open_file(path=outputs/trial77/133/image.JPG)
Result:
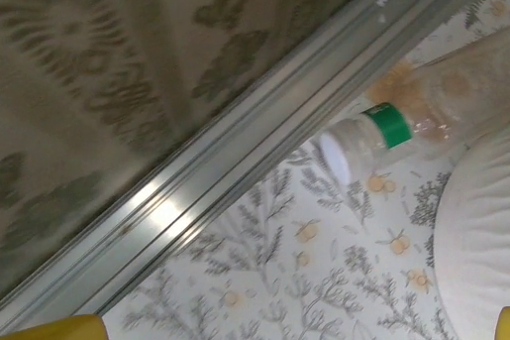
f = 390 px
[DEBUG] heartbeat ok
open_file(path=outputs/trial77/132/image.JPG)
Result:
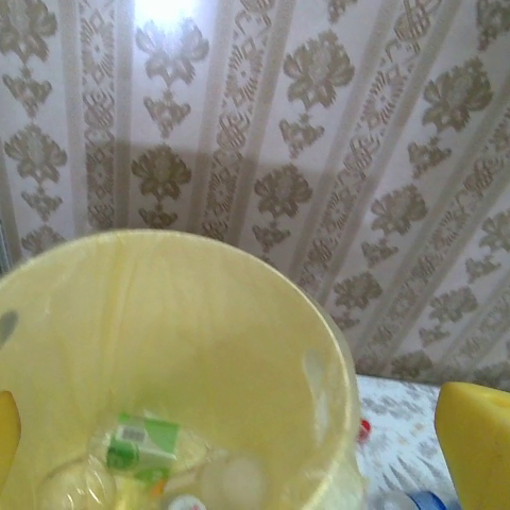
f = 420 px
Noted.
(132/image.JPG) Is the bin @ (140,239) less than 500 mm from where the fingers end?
Yes
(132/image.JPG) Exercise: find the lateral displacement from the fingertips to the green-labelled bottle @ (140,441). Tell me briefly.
Close to 88 mm to the left.
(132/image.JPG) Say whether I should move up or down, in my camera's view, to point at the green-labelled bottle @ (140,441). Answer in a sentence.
It's down.
